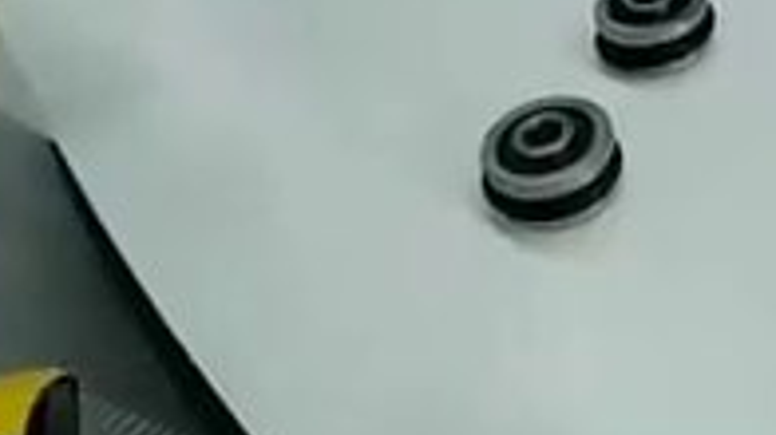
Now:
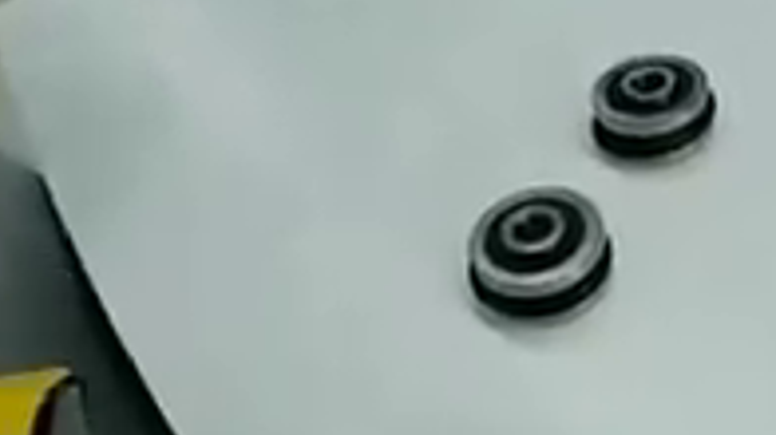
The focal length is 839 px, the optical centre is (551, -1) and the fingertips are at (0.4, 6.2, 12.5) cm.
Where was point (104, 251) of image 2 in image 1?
[118, 201]
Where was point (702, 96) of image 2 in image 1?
[701, 8]
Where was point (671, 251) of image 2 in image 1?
[677, 157]
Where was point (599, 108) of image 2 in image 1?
[602, 22]
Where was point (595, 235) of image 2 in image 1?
[604, 139]
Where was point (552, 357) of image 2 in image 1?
[566, 265]
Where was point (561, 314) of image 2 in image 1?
[573, 216]
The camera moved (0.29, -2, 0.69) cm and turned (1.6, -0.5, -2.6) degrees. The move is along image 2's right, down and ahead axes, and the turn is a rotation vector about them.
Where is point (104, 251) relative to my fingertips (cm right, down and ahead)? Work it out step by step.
Match in image 1: (118, 201)
Lens distortion: too large to triangulate
Depth by eye ≈ 29.6 cm
Right of the camera ≈ -18.2 cm
Down from the camera ≈ 10.3 cm
From the fingertips = (right, down, depth) - fingertips = (-18.2, 10.3, 29.6) - (0.4, 6.2, 12.5) = (-18.6, 4.1, 17.1) cm
Between the fingers? no
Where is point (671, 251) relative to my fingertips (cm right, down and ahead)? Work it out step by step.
Match in image 1: (677, 157)
Lens distortion: too large to triangulate
Depth by eye ≈ 24.7 cm
Right of the camera ≈ 3.7 cm
Down from the camera ≈ 7.7 cm
From the fingertips = (right, down, depth) - fingertips = (3.7, 7.7, 24.7) - (0.4, 6.2, 12.5) = (3.3, 1.5, 12.2) cm
Between the fingers? no
